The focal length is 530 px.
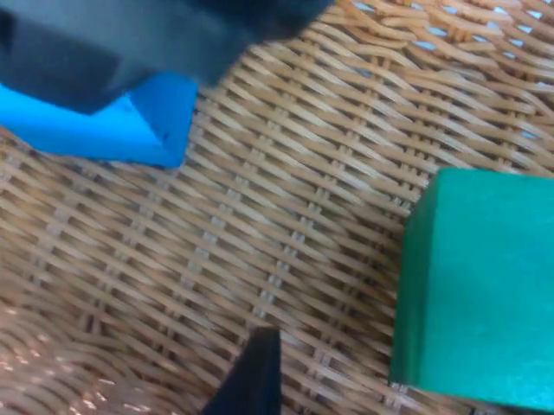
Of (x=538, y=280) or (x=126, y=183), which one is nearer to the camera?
(x=538, y=280)

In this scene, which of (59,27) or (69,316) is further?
(69,316)

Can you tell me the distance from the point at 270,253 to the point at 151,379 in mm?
53

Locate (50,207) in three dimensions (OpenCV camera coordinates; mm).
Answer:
(-77, -3, 180)

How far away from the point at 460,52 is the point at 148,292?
129 mm

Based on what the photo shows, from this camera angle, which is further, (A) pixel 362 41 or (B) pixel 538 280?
(A) pixel 362 41

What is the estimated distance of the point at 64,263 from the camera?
6.88 inches

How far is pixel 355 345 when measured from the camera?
16.2cm

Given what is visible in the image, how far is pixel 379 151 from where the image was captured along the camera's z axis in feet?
0.579

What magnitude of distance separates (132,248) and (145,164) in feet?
0.095

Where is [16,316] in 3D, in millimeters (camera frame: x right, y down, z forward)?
(-82, 31, 166)

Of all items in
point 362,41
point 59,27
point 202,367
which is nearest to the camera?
point 59,27

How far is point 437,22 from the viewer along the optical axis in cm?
17.7

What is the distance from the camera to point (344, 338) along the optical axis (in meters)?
0.163

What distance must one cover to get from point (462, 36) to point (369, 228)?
0.233ft

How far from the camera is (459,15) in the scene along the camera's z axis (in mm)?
175

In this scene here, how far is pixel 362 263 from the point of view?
0.168 meters

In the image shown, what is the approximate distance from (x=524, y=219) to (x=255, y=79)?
0.345 ft

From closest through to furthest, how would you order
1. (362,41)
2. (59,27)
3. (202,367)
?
(59,27) → (202,367) → (362,41)

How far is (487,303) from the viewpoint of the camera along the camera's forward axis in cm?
11.2

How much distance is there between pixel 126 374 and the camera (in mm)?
161

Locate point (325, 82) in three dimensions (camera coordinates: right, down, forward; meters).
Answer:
(0.015, -0.047, 0.184)
